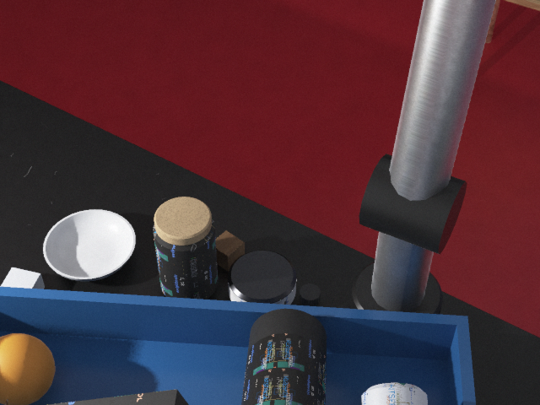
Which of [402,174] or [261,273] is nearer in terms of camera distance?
[402,174]

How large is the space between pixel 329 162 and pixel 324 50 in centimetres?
53.8

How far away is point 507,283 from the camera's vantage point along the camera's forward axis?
230.9 cm

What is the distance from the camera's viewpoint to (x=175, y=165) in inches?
50.34

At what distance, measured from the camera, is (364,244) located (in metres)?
2.398

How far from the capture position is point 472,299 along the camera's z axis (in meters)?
2.272

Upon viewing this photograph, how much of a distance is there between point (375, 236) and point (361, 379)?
1400 millimetres

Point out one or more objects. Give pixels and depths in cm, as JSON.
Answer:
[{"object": "cube", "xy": [229, 249], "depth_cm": 113.0}, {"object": "can", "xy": [262, 278], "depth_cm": 109.4}]

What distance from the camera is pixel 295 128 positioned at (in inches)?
106.85

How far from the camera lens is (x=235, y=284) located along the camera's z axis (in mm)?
1087

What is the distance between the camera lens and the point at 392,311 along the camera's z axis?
1011 millimetres

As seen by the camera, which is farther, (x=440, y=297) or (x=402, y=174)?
(x=440, y=297)

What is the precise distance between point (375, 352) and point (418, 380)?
0.193 ft

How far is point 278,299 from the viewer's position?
1076 millimetres

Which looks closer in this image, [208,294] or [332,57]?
[208,294]

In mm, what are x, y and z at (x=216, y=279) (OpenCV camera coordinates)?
(-67, 96, 1110)

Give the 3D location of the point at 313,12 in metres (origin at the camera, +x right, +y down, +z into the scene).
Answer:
(0.153, -0.669, 3.130)

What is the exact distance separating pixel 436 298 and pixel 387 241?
0.136 metres
